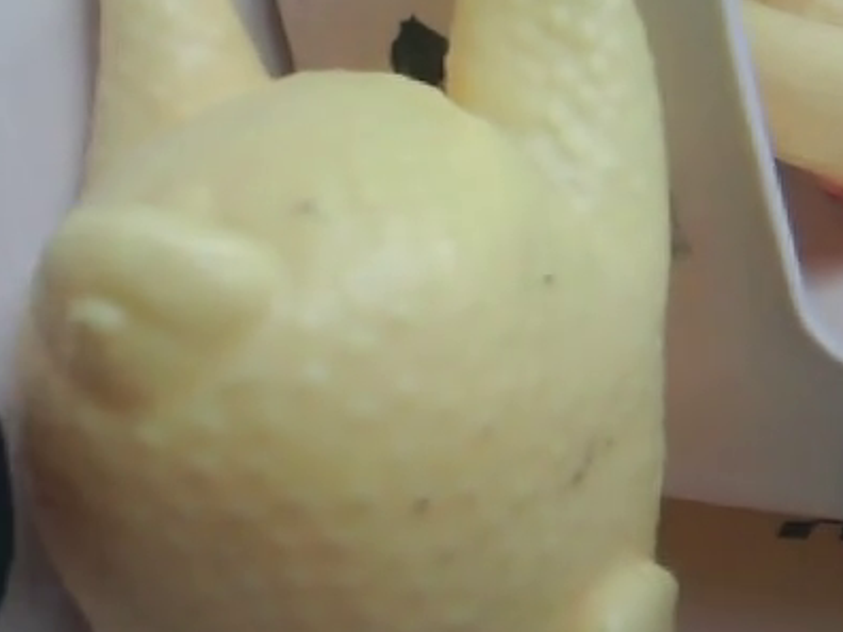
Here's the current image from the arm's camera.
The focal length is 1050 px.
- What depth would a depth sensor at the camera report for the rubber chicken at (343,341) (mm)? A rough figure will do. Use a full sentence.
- The rubber chicken at (343,341) lies at roughly 105 mm from the camera.
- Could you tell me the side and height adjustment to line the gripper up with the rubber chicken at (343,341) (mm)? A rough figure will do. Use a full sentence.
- Aligning the claw with the rubber chicken at (343,341) in the end effector's frame takes 9 mm to the left and 21 mm up.
